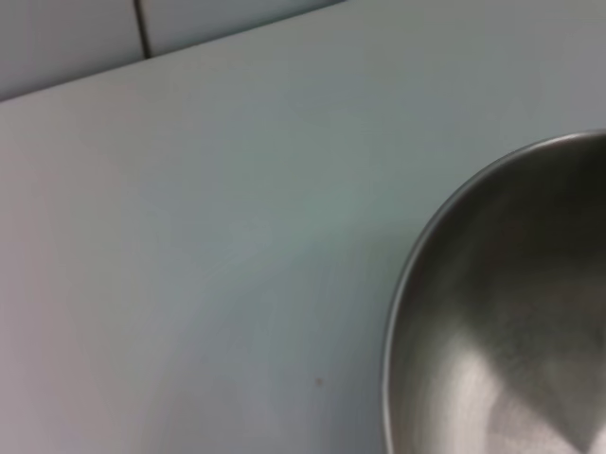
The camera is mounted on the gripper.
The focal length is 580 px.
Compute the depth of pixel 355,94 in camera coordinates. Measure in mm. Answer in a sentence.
It's 337 mm away.
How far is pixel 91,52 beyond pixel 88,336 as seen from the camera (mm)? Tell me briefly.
51 mm behind.
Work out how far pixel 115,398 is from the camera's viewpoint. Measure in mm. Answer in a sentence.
I'd say 250 mm.
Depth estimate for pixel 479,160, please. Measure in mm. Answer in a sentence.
It's about 323 mm away.
